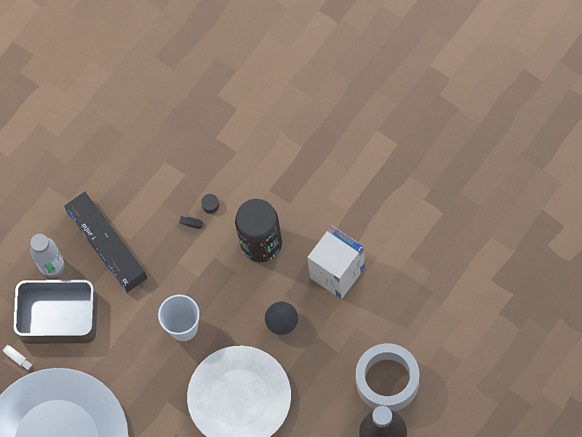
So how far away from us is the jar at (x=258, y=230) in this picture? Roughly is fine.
approx. 3.5 m
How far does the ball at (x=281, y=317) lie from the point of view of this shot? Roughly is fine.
approx. 3.6 m
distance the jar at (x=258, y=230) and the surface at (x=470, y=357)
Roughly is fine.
approx. 0.4 m
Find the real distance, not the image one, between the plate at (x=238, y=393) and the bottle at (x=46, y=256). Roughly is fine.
approx. 0.4 m
